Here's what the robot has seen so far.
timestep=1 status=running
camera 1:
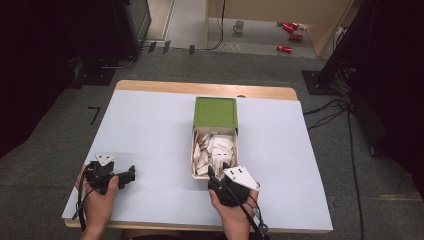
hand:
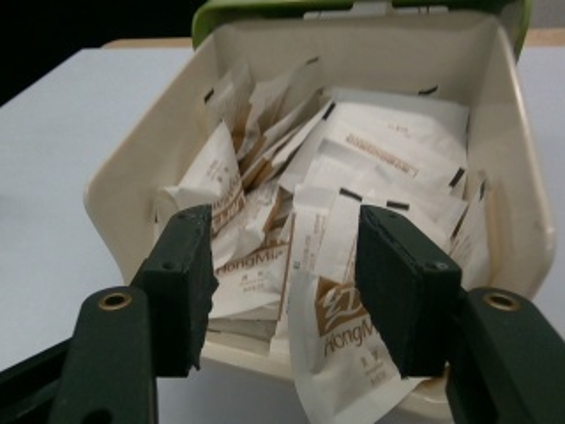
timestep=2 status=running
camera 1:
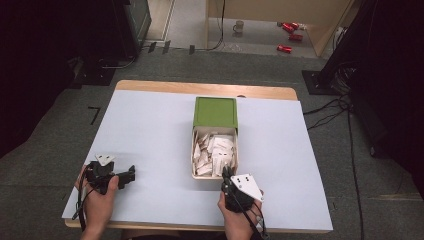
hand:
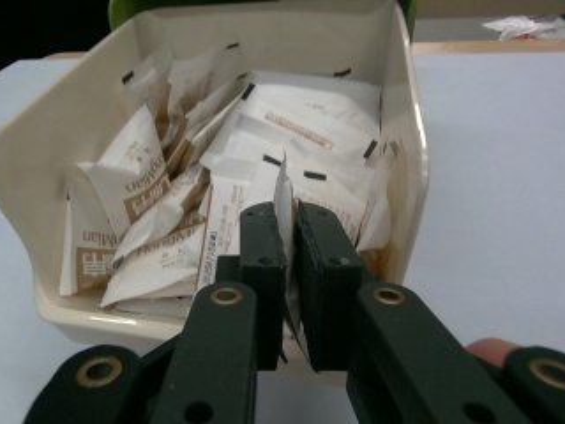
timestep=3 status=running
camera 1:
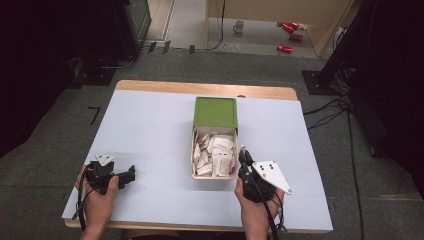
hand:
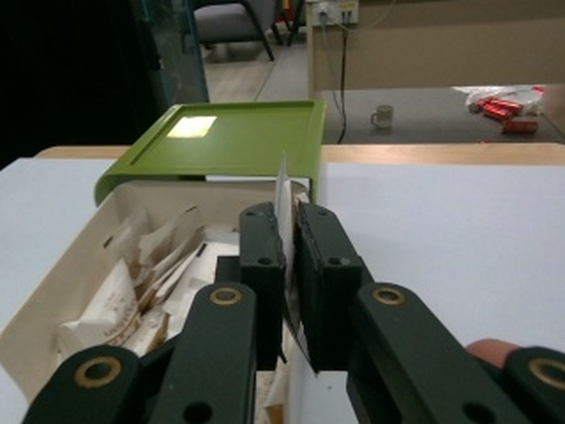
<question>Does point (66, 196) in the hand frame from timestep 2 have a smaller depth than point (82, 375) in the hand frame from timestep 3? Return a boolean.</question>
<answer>false</answer>
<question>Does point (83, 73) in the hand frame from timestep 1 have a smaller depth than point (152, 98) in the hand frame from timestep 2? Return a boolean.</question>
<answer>false</answer>
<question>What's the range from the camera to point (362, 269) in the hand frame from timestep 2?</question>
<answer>around 8.2 cm</answer>
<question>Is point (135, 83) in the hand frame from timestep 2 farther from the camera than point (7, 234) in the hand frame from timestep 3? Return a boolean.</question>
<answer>false</answer>
